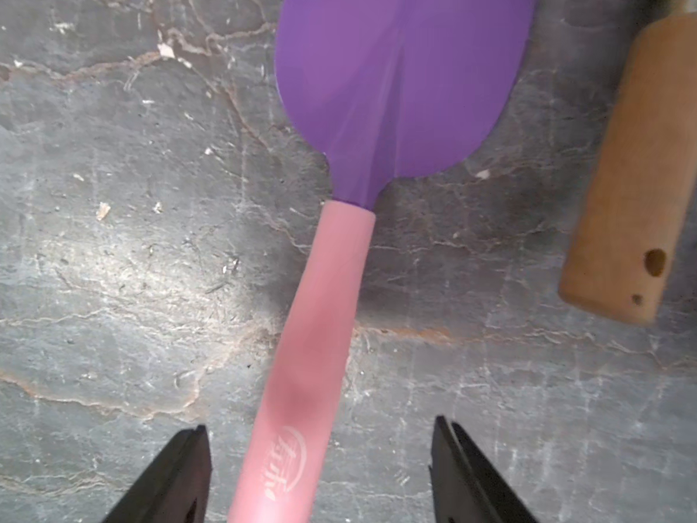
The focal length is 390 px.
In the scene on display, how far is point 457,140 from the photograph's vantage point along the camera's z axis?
12.7 cm

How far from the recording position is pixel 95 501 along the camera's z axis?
0.515 feet

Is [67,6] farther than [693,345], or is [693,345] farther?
[693,345]

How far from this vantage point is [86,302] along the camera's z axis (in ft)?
0.45

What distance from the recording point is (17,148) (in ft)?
0.40

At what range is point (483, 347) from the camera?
0.503ft

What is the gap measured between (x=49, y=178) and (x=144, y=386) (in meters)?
0.08

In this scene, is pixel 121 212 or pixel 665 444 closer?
pixel 121 212

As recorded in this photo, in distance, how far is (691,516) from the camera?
18.1 cm

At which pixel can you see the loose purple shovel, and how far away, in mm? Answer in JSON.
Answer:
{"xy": [399, 49], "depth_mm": 119}

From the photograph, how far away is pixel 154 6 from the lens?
0.11 m

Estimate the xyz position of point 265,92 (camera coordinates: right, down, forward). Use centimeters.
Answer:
(-2.7, -5.2, 12.4)

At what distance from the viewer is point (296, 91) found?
0.397ft

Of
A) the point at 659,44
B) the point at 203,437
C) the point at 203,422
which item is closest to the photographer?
the point at 203,437

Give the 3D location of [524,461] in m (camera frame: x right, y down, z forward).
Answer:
(0.069, 0.073, 0.168)

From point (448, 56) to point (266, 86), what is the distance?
57 mm

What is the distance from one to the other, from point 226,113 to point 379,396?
0.364 ft

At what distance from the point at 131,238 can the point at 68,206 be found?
0.076ft
